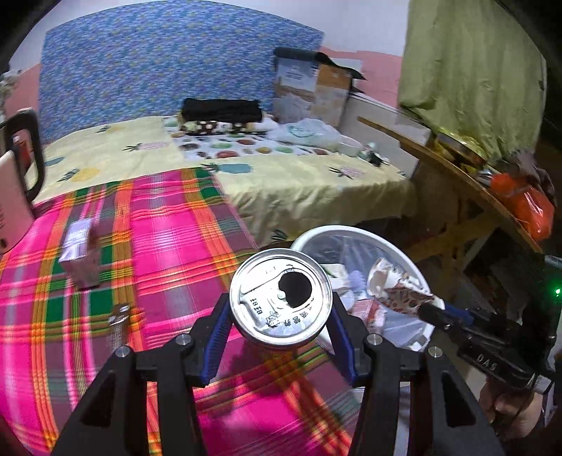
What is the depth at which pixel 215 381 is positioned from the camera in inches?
6.08

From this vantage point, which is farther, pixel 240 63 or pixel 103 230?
pixel 240 63

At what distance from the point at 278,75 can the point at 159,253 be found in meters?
1.420

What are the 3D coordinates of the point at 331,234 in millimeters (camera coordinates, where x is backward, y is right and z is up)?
(-358, 90, 13)

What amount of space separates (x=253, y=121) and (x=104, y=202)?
0.910 m

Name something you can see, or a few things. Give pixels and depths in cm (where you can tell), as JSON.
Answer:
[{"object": "plaid cloth", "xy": [169, 246], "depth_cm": 25.8}, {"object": "wrapper", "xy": [121, 316], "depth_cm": 16.4}, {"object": "wooden table", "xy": [453, 168], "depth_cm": 32.5}, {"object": "white bin", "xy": [346, 233], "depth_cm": 36.6}, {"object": "cup", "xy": [393, 282], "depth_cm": 17.9}, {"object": "small box", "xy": [81, 253]}]

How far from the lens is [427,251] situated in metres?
0.625

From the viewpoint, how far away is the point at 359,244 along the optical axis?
1.233 feet

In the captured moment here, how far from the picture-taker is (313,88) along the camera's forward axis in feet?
3.153

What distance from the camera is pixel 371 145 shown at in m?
1.085

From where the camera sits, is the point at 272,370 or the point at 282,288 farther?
the point at 272,370

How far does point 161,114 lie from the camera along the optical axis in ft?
3.303

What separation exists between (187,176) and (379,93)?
1.291 metres

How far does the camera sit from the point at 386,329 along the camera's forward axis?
1.019ft

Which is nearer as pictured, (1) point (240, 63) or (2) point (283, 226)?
(2) point (283, 226)

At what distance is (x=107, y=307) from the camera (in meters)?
0.172

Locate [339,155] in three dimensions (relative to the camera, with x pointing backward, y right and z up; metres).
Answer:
(-1.026, 0.319, 0.447)

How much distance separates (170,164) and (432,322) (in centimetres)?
73.1
